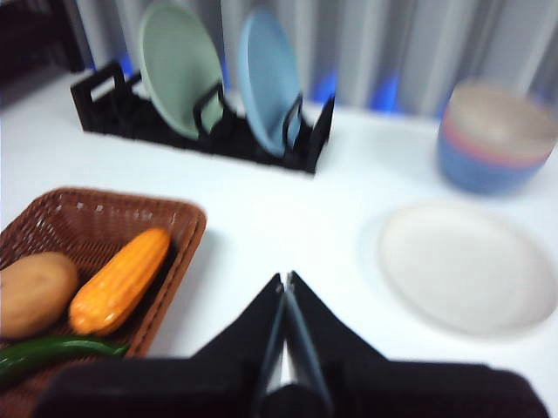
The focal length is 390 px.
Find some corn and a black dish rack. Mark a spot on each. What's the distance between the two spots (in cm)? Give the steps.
Corn: pixel (118, 280), depth ~ 36.0 cm
Black dish rack: pixel (204, 131), depth ~ 62.8 cm
Difference across the image ~ 19.0 cm
Depth difference = 62.8 - 36.0 = 26.8 cm
Straight-line distance = sqrt(difference across the image**2 + depth difference**2) = sqrt(19.0**2 + 26.8**2) = 32.9 cm
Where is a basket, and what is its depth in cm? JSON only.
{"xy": [171, 217], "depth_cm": 44.4}
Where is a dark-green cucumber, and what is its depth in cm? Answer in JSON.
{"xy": [52, 351], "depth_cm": 33.1}
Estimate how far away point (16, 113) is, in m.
0.723
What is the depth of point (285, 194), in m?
0.577
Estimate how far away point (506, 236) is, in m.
0.496
